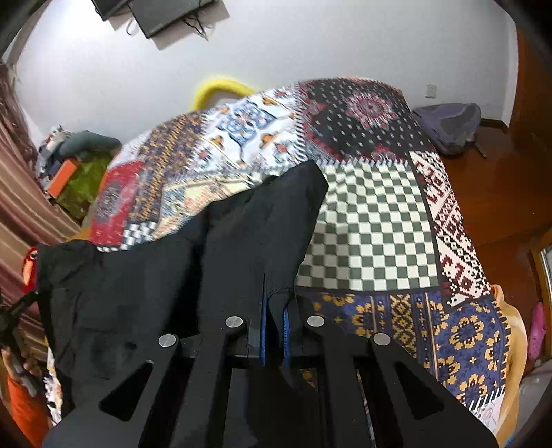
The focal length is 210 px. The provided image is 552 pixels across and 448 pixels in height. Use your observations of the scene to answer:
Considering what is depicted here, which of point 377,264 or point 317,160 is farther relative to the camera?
point 317,160

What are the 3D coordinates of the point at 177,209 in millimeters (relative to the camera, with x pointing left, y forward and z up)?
(162, 351, 34)

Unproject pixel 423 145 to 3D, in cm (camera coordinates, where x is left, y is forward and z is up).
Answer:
(-27.5, 28.4, 14.8)

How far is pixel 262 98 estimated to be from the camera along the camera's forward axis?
371 mm

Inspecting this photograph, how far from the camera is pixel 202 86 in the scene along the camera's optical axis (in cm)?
96.6

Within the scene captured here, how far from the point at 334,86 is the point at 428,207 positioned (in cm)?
30.9

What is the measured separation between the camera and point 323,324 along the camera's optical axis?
0.234 feet

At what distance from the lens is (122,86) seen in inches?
34.06

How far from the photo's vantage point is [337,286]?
22.2 cm

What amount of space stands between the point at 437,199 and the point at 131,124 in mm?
1634

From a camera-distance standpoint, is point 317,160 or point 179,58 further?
point 179,58

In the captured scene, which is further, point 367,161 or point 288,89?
point 288,89

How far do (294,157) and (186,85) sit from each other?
1071 mm

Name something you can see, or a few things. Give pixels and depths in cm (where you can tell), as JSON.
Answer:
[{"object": "patchwork cover", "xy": [373, 224], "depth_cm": 25.1}, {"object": "black garment", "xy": [166, 276], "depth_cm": 18.1}, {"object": "yellow ring", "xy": [222, 86]}, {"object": "grey backpack", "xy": [449, 124]}]

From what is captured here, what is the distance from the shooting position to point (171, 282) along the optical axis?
0.577 ft

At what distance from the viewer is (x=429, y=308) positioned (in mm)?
177

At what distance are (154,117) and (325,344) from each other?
1.50m

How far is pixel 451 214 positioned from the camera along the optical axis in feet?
0.73
